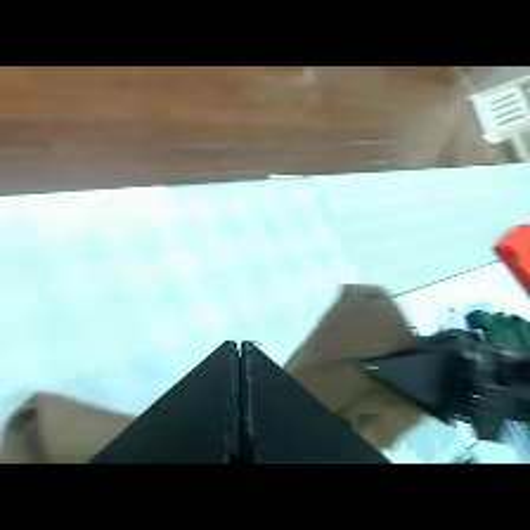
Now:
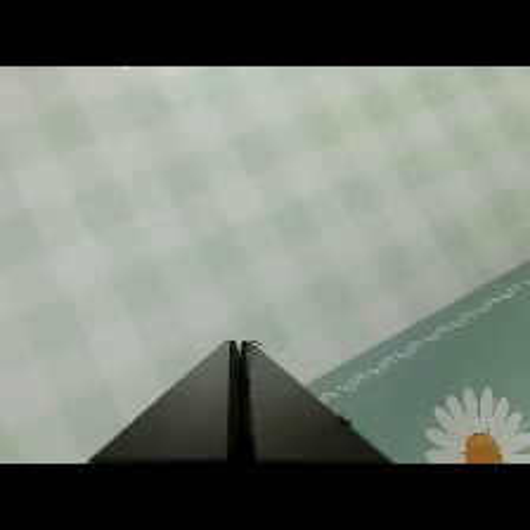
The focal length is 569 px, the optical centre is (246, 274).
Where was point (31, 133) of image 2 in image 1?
out of view
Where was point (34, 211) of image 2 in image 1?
out of view
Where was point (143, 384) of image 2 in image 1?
out of view
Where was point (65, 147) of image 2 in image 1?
out of view
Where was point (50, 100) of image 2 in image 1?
out of view
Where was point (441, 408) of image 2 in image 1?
out of view
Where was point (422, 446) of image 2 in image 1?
out of view
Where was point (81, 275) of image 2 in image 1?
out of view
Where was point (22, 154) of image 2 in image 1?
out of view
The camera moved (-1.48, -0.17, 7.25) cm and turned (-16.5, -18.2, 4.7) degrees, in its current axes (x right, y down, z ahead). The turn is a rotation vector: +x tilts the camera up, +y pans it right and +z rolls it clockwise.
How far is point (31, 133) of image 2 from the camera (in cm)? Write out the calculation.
Same point in image 1: out of view, so can't triangulate
Depth ≈ 48.3 cm
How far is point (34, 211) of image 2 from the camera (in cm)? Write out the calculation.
Same point in image 1: out of view, so can't triangulate
Depth ≈ 46.7 cm
